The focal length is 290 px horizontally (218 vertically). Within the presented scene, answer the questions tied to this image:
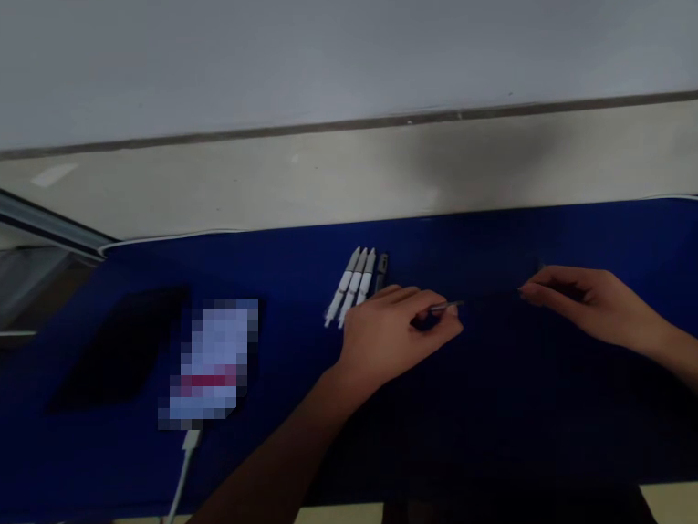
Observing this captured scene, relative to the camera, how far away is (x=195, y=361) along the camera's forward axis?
0.44m

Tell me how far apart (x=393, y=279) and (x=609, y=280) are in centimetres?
24.5

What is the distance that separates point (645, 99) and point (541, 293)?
292mm

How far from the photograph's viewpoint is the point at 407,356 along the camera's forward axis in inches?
9.79

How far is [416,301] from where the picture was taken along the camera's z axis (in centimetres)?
25.9

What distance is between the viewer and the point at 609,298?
18.3 centimetres

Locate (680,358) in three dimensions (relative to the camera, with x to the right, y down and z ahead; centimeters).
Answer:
(25.2, 10.5, 15.9)

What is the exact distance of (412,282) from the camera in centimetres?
35.8

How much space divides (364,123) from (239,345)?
38.4cm

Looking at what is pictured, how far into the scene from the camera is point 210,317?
43.3 cm

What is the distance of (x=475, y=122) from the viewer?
271 millimetres

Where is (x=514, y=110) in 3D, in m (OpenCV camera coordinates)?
(0.167, -0.211, 0.249)

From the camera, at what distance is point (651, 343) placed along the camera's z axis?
0.550 feet

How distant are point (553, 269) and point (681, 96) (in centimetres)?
28.5

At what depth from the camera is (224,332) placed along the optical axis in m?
0.43

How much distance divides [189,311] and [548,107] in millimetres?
512

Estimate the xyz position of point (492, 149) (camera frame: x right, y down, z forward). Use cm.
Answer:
(16.1, -17.5, 29.1)

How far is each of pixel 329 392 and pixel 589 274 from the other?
10.10 inches
